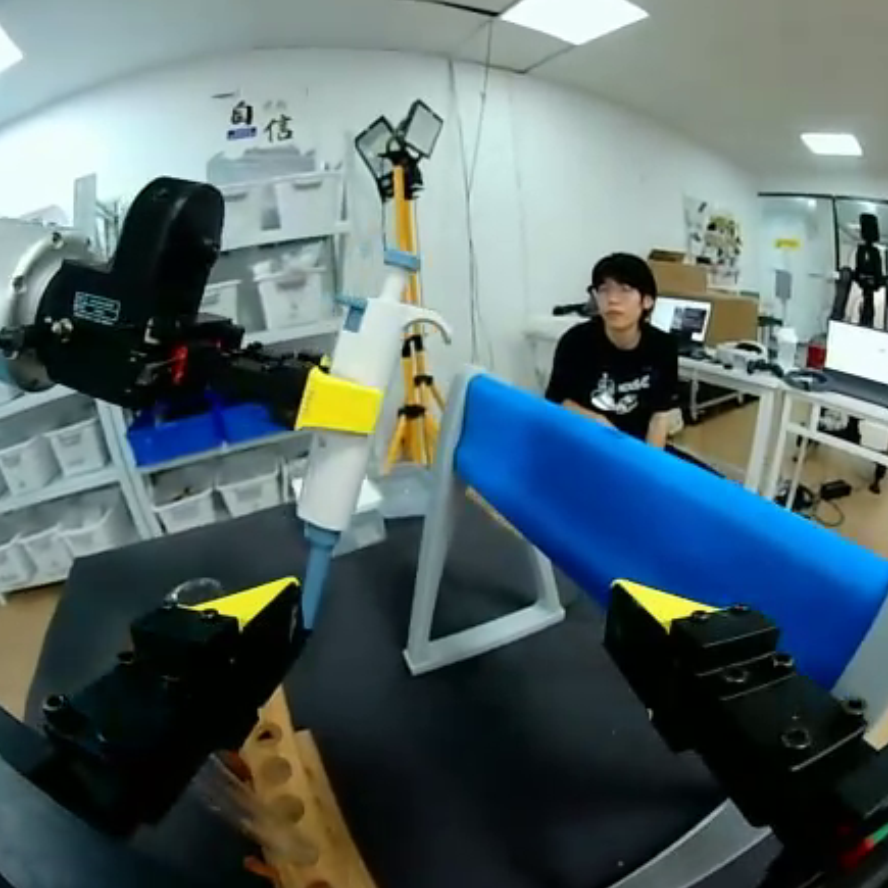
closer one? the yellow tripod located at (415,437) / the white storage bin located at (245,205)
white storage bin
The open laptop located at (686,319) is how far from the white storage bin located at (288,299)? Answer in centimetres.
179.4
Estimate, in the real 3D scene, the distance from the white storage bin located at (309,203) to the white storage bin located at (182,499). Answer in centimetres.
148.6
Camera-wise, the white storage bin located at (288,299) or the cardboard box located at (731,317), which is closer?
white storage bin
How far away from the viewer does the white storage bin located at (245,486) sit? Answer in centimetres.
174.2
